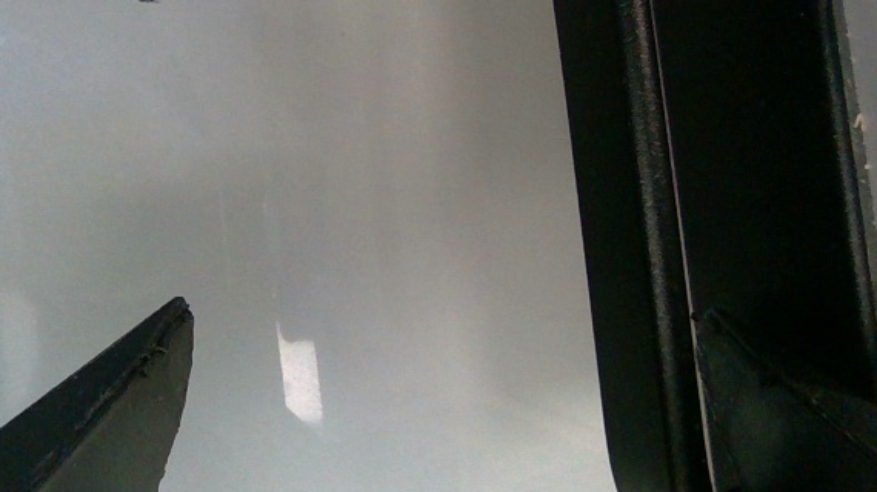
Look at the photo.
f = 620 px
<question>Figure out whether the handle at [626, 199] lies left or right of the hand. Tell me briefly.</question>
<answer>Right, judging by the image.</answer>
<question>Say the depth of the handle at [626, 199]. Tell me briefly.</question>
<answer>8.5cm, roughly.</answer>
